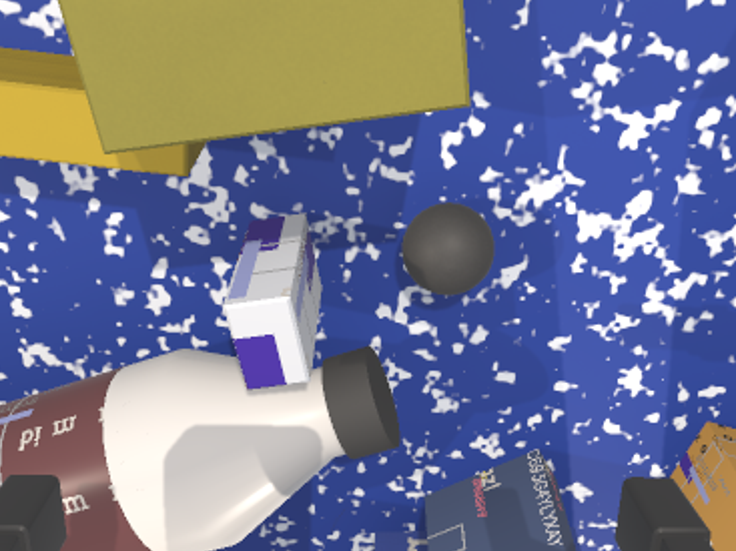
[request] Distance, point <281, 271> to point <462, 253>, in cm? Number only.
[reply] 4.8
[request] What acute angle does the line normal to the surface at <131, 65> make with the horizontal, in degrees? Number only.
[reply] 90
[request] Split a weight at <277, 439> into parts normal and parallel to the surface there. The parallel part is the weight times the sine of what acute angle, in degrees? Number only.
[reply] 33
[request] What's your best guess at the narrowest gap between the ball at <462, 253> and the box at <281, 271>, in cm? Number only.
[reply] 2.6
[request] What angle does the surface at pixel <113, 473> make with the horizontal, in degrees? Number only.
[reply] 33
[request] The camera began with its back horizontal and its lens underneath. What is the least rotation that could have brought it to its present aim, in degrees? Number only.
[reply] 27
